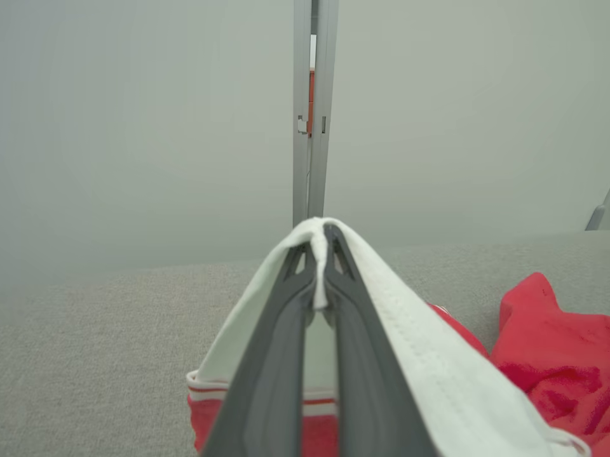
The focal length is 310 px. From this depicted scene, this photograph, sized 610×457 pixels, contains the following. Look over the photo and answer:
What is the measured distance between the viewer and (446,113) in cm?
68.2

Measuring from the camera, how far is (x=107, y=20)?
0.48 m

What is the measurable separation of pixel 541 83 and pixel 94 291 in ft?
3.15

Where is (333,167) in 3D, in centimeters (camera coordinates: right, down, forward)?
(6.5, -13.8, 69.0)

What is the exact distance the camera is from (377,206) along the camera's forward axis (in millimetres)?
765

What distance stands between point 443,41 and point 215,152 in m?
0.51

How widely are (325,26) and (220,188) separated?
0.37m

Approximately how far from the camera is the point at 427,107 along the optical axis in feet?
2.18

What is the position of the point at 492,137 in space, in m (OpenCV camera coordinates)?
(0.457, -0.223, 0.737)

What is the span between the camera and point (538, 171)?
2.700 ft

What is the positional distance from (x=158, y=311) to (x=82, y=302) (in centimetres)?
9.3

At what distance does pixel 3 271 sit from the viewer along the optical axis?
2.074 feet

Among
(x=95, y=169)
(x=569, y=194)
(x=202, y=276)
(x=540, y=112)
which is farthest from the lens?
(x=569, y=194)

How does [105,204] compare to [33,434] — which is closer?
[33,434]

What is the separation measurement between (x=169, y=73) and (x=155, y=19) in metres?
0.08

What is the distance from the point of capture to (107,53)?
50.0cm

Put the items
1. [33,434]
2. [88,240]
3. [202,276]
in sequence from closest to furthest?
[33,434] → [202,276] → [88,240]

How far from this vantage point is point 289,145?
645 millimetres

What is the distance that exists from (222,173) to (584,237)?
66.8 centimetres

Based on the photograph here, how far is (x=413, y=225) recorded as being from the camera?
2.686ft

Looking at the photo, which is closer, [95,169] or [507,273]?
[507,273]

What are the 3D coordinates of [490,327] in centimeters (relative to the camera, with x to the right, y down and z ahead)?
(18.3, 9.8, 30.3)

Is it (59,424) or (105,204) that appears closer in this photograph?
(59,424)
